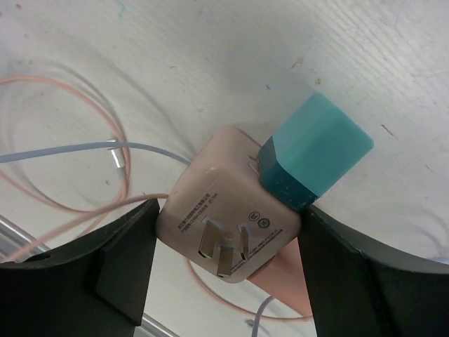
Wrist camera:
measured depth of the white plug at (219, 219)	13.0 centimeters
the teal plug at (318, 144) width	4.5 centimeters
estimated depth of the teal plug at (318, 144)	11.5 centimeters
